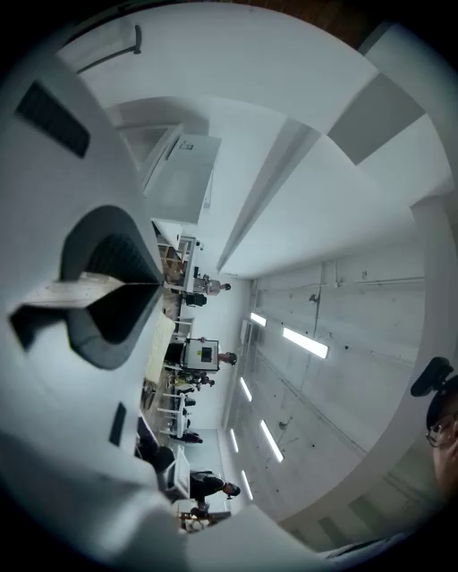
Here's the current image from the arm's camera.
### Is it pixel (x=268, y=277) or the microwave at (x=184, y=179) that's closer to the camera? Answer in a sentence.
From the camera's viewpoint, the closer of pixel (x=268, y=277) and the microwave at (x=184, y=179) is the microwave at (x=184, y=179).

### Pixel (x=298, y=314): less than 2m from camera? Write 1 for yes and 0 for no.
0

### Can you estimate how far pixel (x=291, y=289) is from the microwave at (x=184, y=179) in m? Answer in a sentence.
Measured point to point, the microwave at (x=184, y=179) and pixel (x=291, y=289) are 3.39m apart.

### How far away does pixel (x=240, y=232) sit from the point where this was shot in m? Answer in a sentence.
Pixel (x=240, y=232) has a depth from the camera of 1.98m.

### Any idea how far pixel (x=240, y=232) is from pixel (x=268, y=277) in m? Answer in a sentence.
Pixel (x=240, y=232) and pixel (x=268, y=277) are 2.71m apart.

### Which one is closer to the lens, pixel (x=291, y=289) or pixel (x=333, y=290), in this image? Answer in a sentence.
Comparing how far pixel (x=291, y=289) and pixel (x=333, y=290) are from the camera, the nearer is pixel (x=333, y=290).

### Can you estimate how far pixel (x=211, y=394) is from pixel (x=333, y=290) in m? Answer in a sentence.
The distance from pixel (x=333, y=290) to pixel (x=211, y=394) is 6.42m.

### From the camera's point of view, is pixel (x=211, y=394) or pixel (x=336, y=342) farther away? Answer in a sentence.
Of pixel (x=336, y=342) and pixel (x=211, y=394), the more distant from the viewpoint is pixel (x=211, y=394).

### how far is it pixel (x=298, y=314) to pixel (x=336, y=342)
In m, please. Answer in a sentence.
A straight line from pixel (x=298, y=314) to pixel (x=336, y=342) would be 1.21m long.

